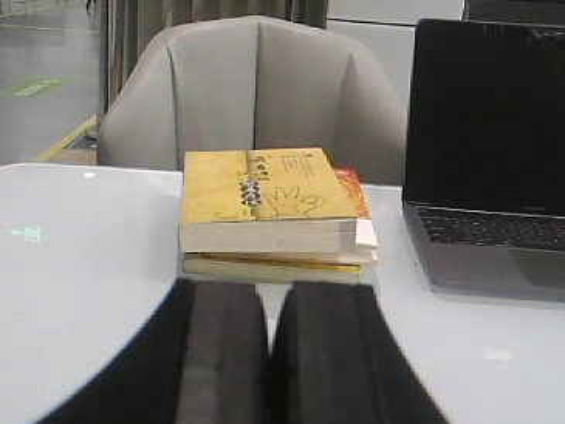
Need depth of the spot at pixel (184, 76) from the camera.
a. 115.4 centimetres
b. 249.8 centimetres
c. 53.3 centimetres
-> a
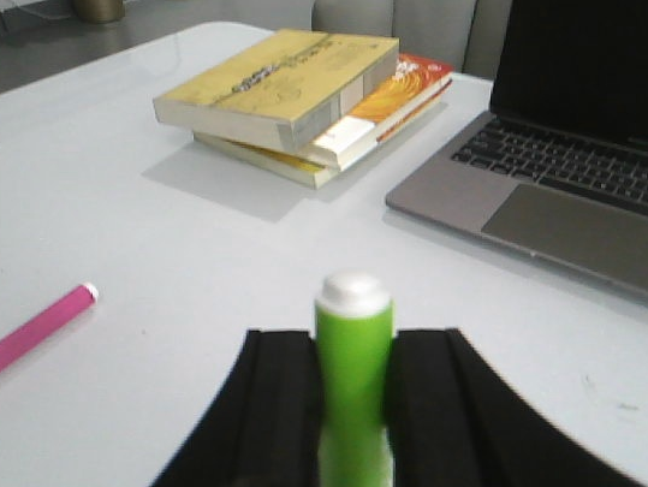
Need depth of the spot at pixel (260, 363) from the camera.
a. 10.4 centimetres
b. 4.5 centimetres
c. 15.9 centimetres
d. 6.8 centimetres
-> a
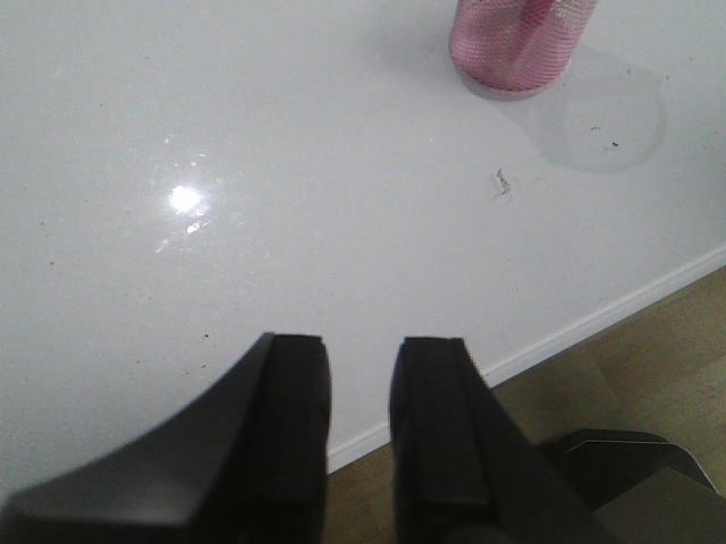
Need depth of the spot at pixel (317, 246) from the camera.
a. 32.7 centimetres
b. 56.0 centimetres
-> a
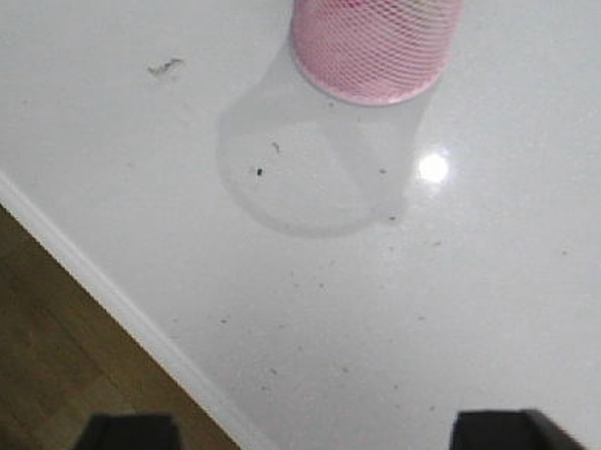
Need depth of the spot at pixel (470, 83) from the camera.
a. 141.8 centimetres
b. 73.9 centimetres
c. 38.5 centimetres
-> c
